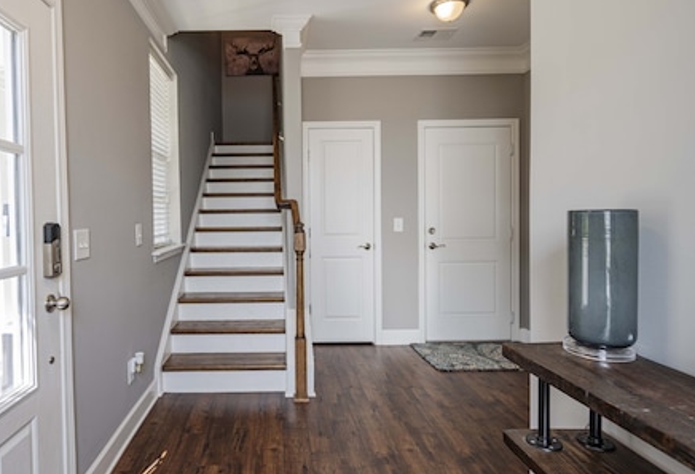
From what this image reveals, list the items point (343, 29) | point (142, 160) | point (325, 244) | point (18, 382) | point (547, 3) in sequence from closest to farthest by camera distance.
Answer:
point (18, 382) < point (547, 3) < point (142, 160) < point (343, 29) < point (325, 244)

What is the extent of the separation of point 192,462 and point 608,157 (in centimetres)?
207

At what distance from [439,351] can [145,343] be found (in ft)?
8.03

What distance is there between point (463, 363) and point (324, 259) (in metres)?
1.42

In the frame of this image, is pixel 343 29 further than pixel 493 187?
No

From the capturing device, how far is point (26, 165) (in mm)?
1125

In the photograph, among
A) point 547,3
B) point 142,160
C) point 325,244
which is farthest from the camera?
point 325,244

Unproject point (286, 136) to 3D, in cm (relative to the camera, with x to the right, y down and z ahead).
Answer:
(-48, -76, 291)

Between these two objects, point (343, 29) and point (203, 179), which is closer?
point (343, 29)

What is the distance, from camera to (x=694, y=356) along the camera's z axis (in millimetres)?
1034

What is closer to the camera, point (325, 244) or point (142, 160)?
point (142, 160)

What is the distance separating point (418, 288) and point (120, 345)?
2.68 metres

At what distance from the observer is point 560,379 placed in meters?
0.99

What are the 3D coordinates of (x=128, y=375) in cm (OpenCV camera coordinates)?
(-119, 75, 199)

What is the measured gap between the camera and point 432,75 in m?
3.79

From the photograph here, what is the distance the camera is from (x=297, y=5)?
261 cm

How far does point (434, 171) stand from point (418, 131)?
0.40 m

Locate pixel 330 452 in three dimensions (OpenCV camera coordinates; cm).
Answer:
(-10, 109, 205)

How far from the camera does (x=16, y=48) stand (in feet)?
3.62

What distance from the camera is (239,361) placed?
2631 mm

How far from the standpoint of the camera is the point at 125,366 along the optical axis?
1.95 metres

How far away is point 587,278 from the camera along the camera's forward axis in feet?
3.56

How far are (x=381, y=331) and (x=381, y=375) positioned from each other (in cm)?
74
